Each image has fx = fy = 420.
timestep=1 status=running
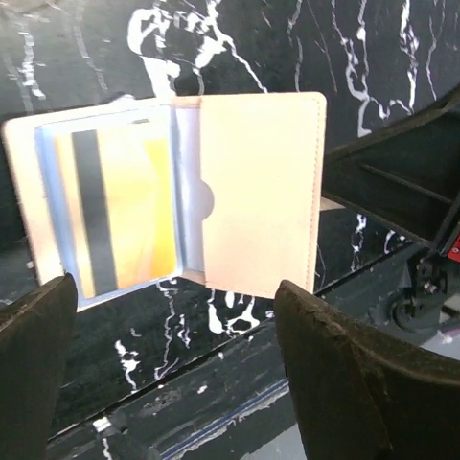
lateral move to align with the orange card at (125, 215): Left 1.0 inches
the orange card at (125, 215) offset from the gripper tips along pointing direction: 2.6 inches
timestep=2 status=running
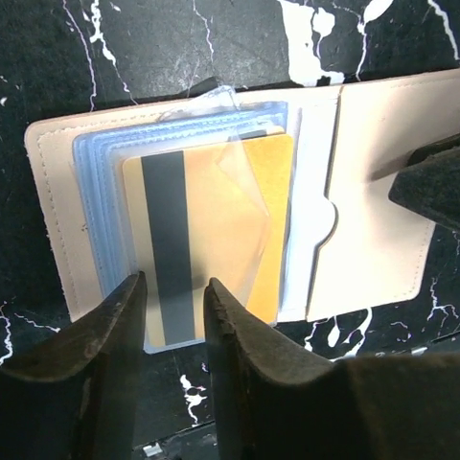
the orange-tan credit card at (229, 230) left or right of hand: Right
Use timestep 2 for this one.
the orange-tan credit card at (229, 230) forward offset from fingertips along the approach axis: 0.6 inches
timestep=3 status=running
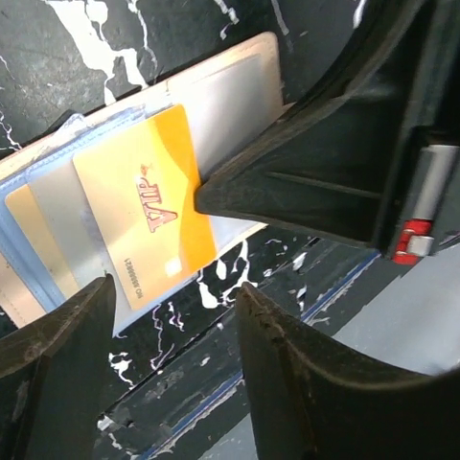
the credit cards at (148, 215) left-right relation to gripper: Left
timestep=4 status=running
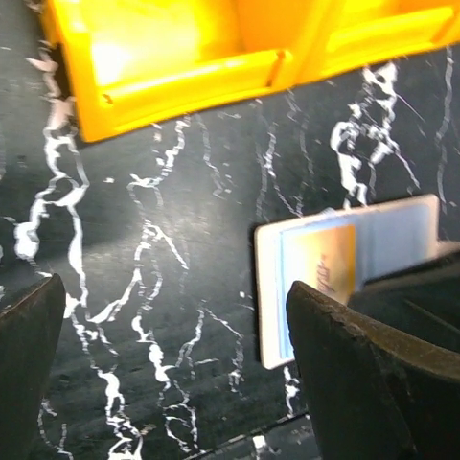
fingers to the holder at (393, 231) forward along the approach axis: 4.6 inches
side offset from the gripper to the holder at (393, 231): Right 6.4 inches
